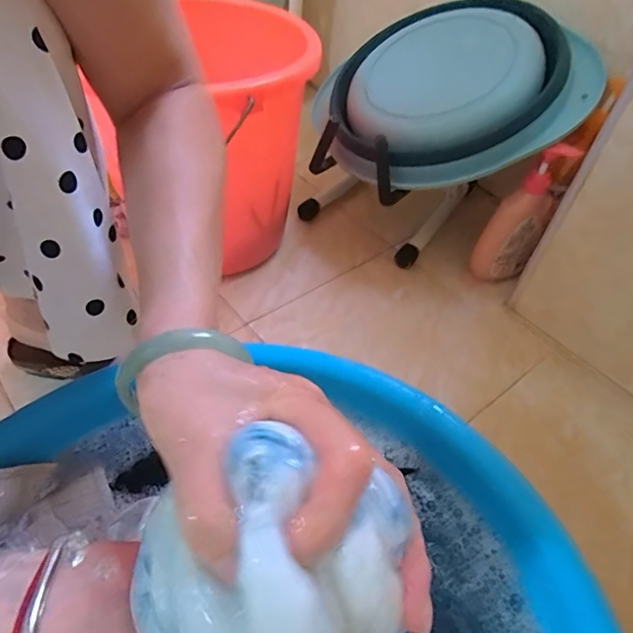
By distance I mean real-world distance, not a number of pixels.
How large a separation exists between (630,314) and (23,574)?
68.8 centimetres

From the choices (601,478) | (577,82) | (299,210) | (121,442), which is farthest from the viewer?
(299,210)

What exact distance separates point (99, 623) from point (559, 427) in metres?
0.57

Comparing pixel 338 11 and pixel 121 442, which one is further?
pixel 338 11

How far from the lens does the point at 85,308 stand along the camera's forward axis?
30.9cm

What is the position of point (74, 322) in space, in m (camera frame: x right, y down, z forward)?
(-0.161, 0.004, 0.317)

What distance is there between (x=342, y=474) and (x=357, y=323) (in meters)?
0.53

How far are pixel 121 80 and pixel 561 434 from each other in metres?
0.59

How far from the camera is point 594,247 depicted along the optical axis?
2.061 ft

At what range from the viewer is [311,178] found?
3.037 feet

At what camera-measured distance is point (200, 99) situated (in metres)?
0.32

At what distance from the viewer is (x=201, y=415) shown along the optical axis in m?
0.19

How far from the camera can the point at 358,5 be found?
988 mm

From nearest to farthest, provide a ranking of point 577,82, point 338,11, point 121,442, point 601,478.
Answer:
point 121,442 < point 601,478 < point 577,82 < point 338,11

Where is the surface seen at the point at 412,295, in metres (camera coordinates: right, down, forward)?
(0.150, -0.033, 0.757)

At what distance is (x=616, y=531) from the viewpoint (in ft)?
1.72

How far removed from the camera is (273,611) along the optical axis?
0.502 ft

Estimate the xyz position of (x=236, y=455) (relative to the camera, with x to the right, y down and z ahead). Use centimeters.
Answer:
(-2.9, 5.0, 17.0)

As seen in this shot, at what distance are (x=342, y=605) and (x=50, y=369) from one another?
0.52m

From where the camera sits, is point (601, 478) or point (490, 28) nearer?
point (601, 478)

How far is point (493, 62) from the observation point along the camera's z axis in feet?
2.25

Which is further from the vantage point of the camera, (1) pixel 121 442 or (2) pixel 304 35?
(2) pixel 304 35

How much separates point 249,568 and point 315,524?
1.00 inches
